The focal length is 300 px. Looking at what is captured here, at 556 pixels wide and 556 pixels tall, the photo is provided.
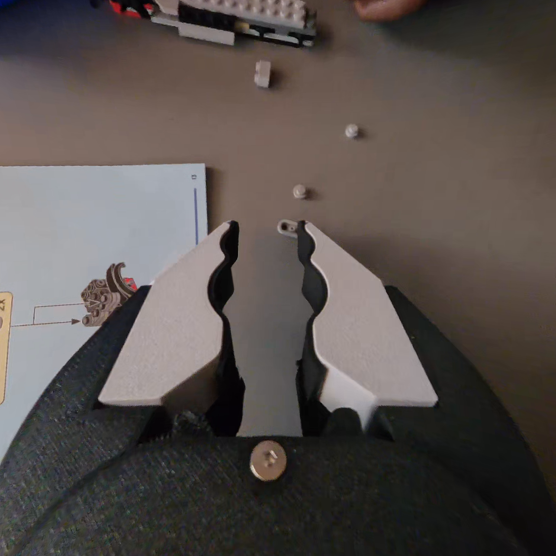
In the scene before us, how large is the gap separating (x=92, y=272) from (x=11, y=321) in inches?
1.62

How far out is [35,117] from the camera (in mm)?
152

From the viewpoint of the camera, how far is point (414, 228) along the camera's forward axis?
181 mm

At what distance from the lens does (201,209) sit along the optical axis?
159mm

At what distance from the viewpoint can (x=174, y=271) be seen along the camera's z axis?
100mm

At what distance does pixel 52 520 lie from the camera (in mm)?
45

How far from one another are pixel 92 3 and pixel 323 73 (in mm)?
137

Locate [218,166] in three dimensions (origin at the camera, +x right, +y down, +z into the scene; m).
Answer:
(-0.034, -0.065, 0.166)

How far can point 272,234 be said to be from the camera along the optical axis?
166 millimetres

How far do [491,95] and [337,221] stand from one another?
0.487ft

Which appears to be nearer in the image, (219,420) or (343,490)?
(343,490)

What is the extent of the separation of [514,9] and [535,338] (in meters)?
0.239

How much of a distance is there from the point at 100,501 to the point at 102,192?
0.483 feet

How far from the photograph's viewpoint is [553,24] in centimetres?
22.1

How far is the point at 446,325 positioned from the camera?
176 millimetres

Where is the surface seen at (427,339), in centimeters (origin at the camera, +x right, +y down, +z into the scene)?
(3.8, 1.5, 7.9)

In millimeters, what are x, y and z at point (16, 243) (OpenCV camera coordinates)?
(-130, -18, 143)

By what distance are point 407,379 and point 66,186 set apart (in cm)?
17.5

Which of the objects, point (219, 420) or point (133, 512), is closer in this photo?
point (133, 512)

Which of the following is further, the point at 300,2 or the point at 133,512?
the point at 300,2

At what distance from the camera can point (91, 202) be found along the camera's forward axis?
0.494ft
